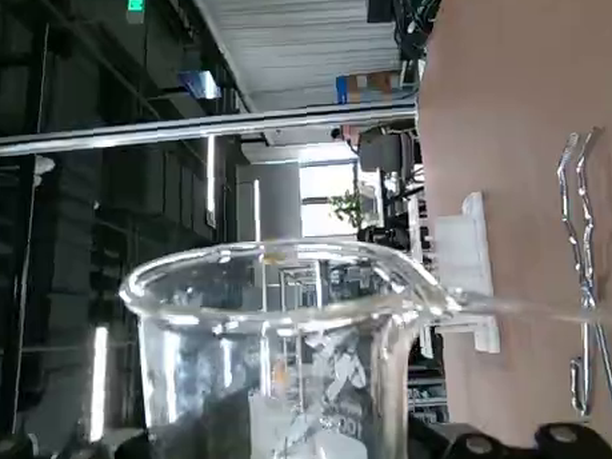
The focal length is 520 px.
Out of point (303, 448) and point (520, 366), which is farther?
point (520, 366)

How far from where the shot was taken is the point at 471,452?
101 mm

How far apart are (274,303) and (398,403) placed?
0.051 metres

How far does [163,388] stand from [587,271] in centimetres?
36.8

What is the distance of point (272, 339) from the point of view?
0.320ft

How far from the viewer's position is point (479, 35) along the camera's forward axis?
2.123 ft

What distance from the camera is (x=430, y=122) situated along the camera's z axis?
1.097m

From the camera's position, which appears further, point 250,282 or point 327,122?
point 327,122

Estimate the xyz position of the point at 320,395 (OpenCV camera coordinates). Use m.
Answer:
(0.003, 0.032, 0.102)

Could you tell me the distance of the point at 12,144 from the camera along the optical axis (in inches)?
54.11

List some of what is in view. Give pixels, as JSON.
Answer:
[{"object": "held beaker", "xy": [275, 374]}]

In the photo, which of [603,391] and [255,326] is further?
[603,391]

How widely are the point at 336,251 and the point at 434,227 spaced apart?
2.092ft

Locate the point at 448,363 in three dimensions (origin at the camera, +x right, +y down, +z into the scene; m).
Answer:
(0.306, 0.286, 1.109)

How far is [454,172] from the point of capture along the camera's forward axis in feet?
2.894

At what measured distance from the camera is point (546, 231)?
0.478 metres

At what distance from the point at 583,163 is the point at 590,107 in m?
0.043

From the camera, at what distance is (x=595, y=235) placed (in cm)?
37.4
